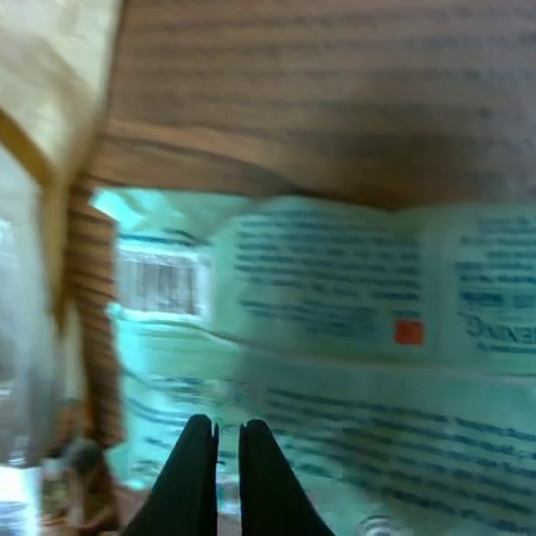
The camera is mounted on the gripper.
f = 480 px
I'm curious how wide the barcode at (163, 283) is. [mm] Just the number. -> 17
